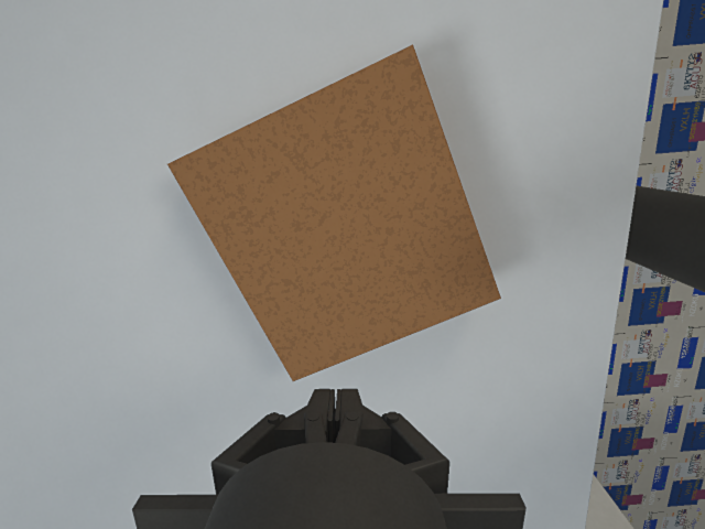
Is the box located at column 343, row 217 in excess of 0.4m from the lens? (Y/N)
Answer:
N
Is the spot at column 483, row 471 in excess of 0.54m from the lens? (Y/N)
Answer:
N
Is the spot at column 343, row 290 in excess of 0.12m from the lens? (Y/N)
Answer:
Y
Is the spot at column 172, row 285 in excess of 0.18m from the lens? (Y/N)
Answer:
Y
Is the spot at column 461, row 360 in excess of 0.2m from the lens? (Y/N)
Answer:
Y
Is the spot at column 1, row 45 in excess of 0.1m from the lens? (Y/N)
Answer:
Y
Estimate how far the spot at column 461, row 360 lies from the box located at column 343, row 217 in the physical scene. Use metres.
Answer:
0.163m
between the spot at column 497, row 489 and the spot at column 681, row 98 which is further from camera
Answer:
the spot at column 681, row 98
